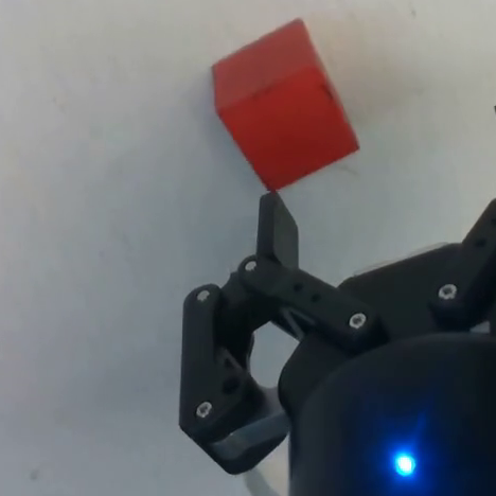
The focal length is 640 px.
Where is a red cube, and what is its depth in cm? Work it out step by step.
Pixel: (278, 103)
Endpoints: (249, 44), (312, 170)
Size in pixels = √((312 − 249)² + (170 − 44)²) = 141 px
True size ≈ 6.6 cm
Distance = focal length × true size ÷ size in pixels = 640 × 6.6 ÷ 141 = 30.0 cm
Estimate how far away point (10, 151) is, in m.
0.326
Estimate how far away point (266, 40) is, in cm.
30.3
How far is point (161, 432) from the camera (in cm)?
48.9
